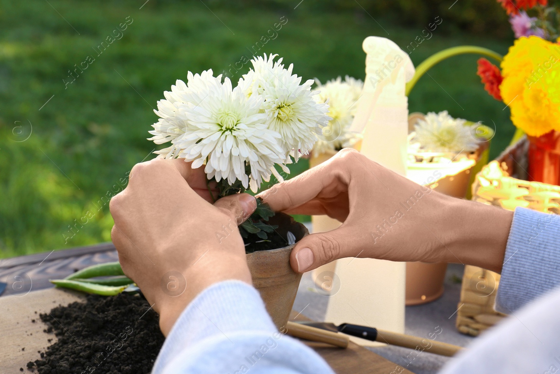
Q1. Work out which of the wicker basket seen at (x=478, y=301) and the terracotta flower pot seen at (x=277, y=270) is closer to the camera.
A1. The terracotta flower pot is nearer the lens.

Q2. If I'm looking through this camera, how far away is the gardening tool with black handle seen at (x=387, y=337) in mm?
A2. About 772 mm.

